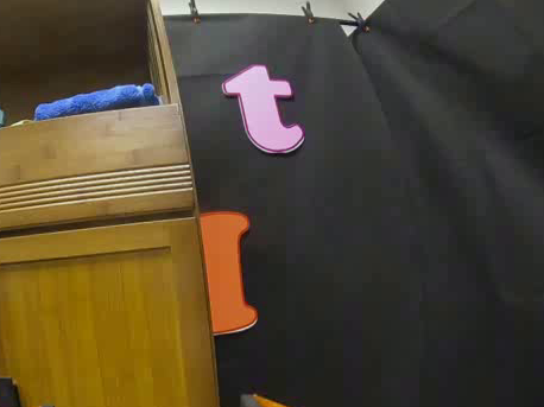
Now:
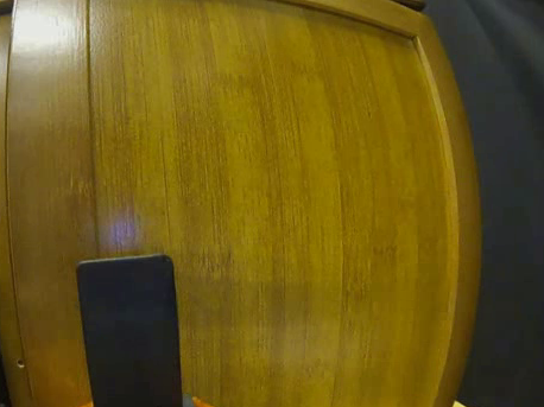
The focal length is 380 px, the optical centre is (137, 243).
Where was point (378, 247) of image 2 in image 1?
[130, 375]
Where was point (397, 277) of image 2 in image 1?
[146, 388]
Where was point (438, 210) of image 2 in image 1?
[177, 352]
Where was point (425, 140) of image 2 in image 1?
[167, 315]
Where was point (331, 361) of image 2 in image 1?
out of view
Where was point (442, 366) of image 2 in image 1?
out of view
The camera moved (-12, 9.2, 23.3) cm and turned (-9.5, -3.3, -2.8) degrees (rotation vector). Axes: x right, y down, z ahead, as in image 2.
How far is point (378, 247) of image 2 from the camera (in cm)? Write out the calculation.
Same point in image 1: (130, 375)
Lens distortion: too large to triangulate
Depth ≈ 17.6 cm
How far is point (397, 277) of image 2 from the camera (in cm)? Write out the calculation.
Same point in image 1: (146, 388)
Lens distortion: too large to triangulate
Depth ≈ 17.7 cm
